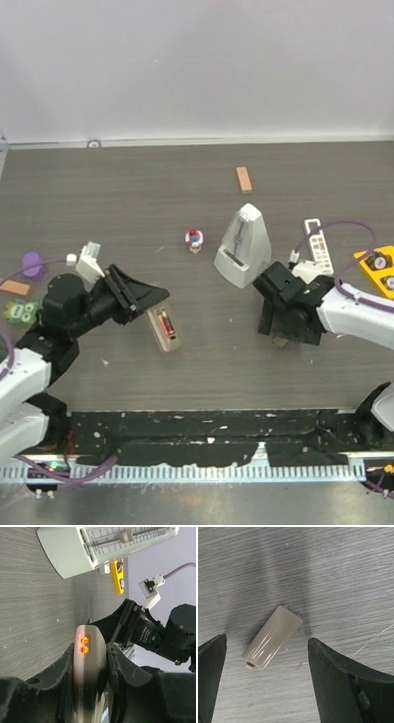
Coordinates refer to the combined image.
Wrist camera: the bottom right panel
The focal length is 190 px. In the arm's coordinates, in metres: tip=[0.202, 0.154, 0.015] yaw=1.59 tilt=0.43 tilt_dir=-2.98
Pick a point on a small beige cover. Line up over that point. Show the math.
Small beige cover: pixel (272, 638)
Going straight down, the gripper lands at: (266, 637)
Error right in the picture: about 0.005 m
Error up in the picture: about -0.001 m
Picture right, in the arm's axes = (cos(yaw), sin(yaw)) = (cos(1.59), sin(1.59)) = (-0.019, 1.000)
Picture up, in the arm's axes = (-sin(yaw), cos(yaw)) = (-1.000, -0.019)
Move = error right * picture right + error up * picture up = 0.005 * (-0.019, 1.000) + (-0.001) * (-1.000, -0.019) = (0.001, 0.005) m
New position = tip + move = (0.202, 0.154) + (0.001, 0.005) = (0.203, 0.159) m
Length of the move = sqrt(0.001^2 + 0.005^2) = 0.005 m
Already lined up (within 0.02 m)? 0.005 < 0.02, so yes
